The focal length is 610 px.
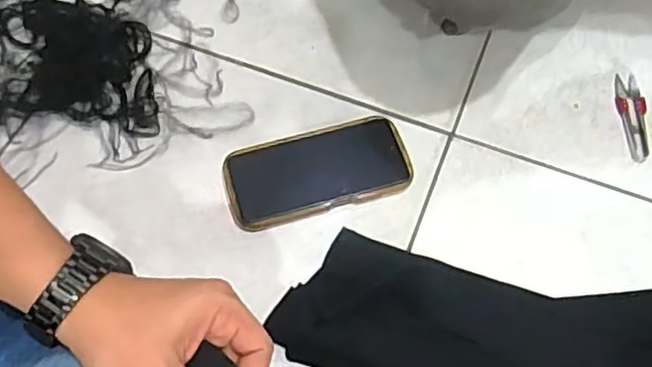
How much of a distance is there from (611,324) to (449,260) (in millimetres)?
137

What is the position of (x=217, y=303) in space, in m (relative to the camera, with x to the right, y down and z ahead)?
(-0.060, 0.067, 0.339)

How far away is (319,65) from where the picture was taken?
2.095 ft

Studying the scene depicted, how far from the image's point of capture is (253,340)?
345 mm

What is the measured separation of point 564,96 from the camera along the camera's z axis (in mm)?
619

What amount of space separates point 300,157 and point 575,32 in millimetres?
328

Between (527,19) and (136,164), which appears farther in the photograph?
(136,164)

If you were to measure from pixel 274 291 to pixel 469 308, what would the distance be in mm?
162

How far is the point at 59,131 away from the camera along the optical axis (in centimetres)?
59.2

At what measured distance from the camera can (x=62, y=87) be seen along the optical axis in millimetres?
608

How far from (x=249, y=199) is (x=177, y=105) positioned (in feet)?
0.426

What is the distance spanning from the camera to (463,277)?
52.3 cm

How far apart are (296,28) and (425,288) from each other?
1.028 ft

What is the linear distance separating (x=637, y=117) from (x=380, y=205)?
27.5cm

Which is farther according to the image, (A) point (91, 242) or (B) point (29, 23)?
(B) point (29, 23)

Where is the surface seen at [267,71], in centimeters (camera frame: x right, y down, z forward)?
(-6.1, -11.7, 63.1)

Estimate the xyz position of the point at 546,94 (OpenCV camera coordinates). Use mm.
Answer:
(223, -91, 621)

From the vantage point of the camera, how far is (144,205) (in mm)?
559

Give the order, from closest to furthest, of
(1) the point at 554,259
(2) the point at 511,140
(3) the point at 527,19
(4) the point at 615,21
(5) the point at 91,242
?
(5) the point at 91,242 → (3) the point at 527,19 → (1) the point at 554,259 → (2) the point at 511,140 → (4) the point at 615,21

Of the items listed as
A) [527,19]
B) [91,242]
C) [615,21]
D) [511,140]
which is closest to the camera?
[91,242]

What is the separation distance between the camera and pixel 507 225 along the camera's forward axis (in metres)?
0.555

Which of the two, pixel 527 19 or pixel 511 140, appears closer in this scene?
pixel 527 19

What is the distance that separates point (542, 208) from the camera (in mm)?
562
